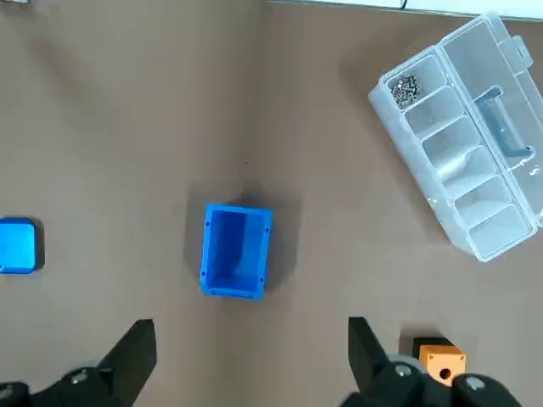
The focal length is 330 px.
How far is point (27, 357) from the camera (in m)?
0.673
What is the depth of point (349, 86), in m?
0.614
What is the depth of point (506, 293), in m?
0.653
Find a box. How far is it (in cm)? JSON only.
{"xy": [237, 250], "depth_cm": 64.5}
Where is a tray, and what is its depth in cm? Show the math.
Location: (18, 245)
Edges: (19, 218), (19, 273)
Size in the image = 273 - 218 = 55 px
True size ≈ 10.9 cm
Depth = focal length × true size / size in the image = 330 × 10.9 / 55 = 65.4 cm
